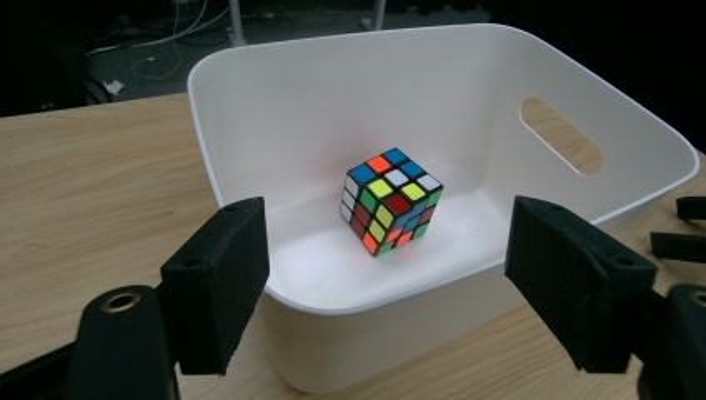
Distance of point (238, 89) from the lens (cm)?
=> 23.6 centimetres.
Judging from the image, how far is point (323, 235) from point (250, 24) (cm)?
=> 193.1 centimetres.
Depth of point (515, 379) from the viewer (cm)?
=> 25.7 centimetres.
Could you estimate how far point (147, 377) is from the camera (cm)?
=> 4.9 centimetres.
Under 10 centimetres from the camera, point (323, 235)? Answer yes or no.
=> No.
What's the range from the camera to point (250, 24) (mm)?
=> 1902 millimetres.
